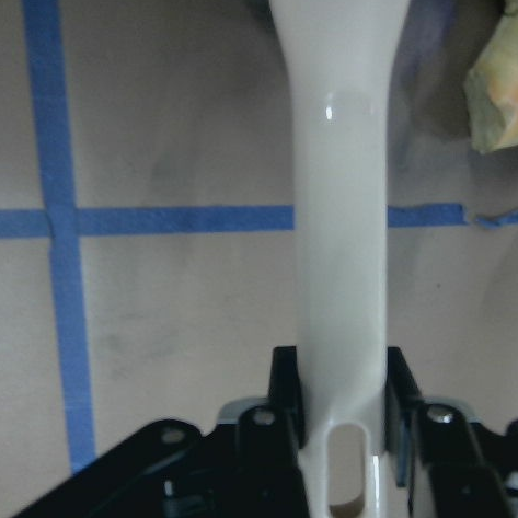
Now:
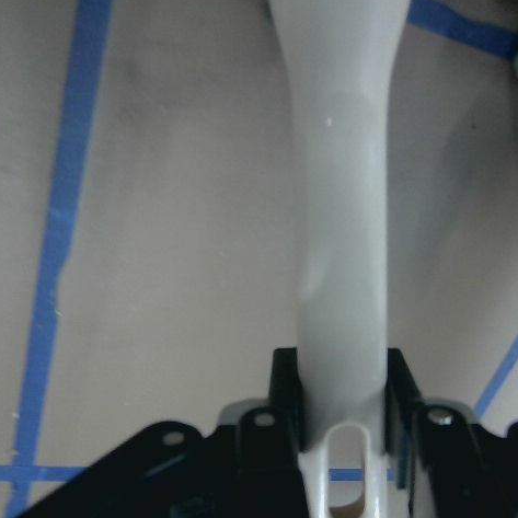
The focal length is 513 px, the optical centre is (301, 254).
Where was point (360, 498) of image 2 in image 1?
moved
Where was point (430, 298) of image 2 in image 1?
hidden
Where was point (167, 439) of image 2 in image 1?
on the gripper
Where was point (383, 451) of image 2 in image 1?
moved
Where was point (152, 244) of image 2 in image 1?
hidden
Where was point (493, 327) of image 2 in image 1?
hidden
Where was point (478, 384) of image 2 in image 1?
hidden
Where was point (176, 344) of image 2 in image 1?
out of view
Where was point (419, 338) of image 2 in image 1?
hidden
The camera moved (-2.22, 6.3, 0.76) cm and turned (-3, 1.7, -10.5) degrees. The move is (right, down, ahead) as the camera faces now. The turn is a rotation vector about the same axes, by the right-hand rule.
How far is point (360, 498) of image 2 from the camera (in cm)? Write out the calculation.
In image 1: it moved, so can't triangulate
Depth ≈ 14.3 cm
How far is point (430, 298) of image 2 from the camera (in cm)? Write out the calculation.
In image 1: hidden, so can't triangulate
Depth ≈ 25.5 cm
